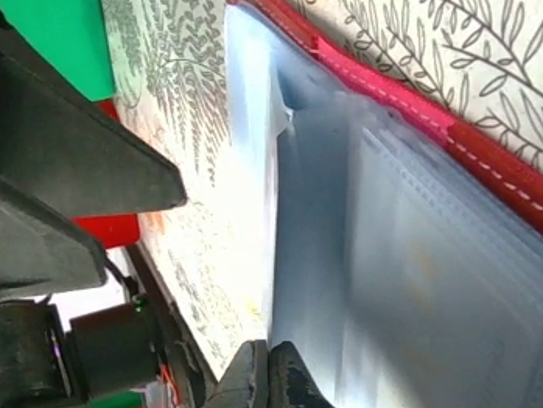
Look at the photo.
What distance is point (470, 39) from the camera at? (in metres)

~0.104 metres

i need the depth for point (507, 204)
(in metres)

~0.099 metres

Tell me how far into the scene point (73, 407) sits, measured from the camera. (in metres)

~0.442 metres

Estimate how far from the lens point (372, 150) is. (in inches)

~4.7 inches

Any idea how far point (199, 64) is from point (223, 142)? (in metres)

~0.029 metres

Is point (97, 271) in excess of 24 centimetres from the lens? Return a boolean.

False

